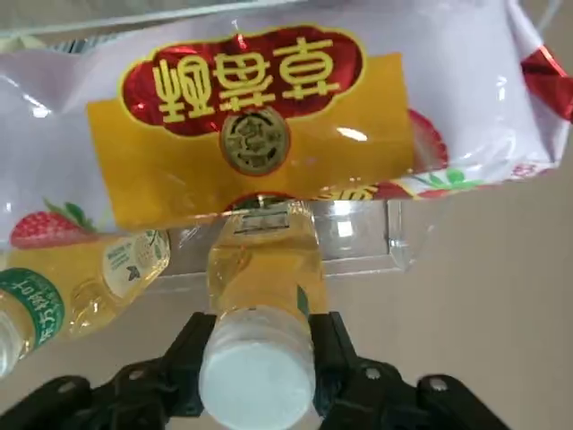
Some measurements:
Question: Say the depth of the spot at pixel (238, 368). Use cm. Tell me briefly.
Answer: Close to 10.3 centimeters.

Question: Say the depth of the spot at pixel (371, 69). Use cm. Tell me briefly.
Answer: Close to 8.7 centimeters.

Question: Say the depth of the spot at pixel (343, 154). Use cm. Tell me briefly.
Answer: Close to 9.0 centimeters.

